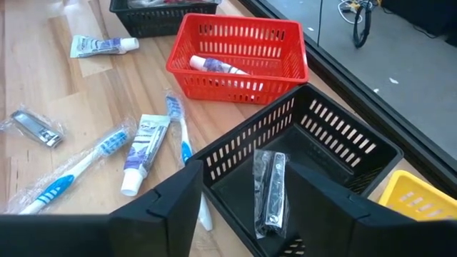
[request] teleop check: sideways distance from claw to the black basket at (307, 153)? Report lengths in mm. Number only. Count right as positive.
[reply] 77
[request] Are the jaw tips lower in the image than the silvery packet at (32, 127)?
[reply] yes
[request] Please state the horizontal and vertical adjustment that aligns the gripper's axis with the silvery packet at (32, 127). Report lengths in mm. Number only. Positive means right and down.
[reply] (-229, 33)
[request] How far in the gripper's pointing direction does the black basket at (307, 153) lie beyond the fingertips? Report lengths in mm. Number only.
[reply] 131
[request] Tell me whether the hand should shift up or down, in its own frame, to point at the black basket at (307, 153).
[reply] down
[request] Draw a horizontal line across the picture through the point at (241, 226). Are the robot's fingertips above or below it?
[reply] above
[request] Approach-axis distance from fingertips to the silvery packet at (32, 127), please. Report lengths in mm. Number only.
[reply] 145
